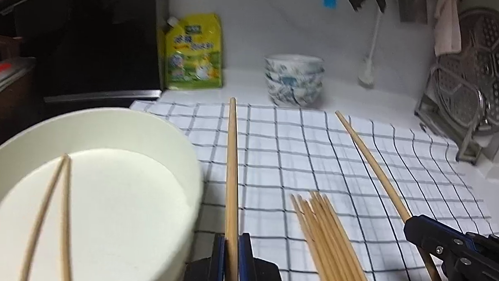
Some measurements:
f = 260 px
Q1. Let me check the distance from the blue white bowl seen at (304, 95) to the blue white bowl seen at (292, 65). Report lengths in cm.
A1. Approx. 6.4 cm.

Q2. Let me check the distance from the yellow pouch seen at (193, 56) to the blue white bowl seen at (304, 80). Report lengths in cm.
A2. Approx. 25.4 cm.

